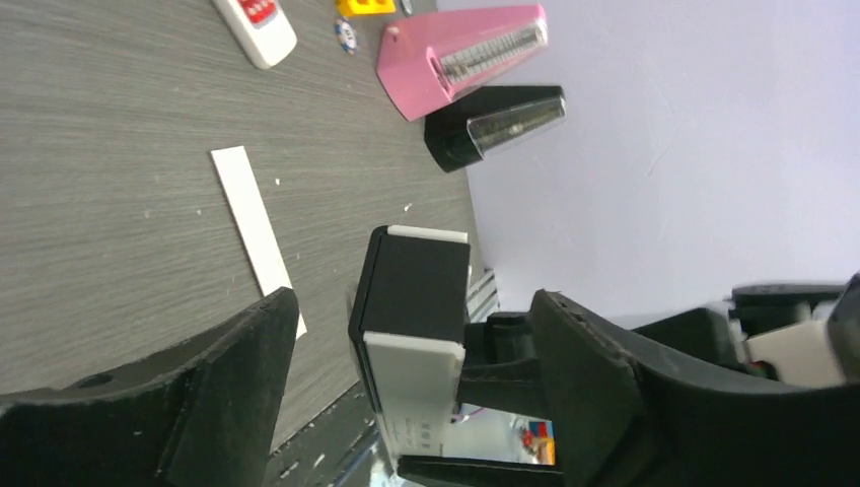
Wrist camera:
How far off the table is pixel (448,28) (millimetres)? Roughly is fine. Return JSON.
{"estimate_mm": 89}
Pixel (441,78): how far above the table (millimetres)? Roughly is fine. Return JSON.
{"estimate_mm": 68}
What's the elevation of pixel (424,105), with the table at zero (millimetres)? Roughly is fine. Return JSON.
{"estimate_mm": 34}
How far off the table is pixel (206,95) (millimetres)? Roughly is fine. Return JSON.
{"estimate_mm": 0}
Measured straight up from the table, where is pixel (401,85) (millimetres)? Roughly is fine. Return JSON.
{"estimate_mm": 21}
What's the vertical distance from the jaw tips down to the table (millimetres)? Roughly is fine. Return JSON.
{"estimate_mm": 176}
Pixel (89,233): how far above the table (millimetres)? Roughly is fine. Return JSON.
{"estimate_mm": 0}
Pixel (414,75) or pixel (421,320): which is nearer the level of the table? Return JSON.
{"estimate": "pixel (414,75)"}
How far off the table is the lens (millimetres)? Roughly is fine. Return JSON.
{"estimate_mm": 240}
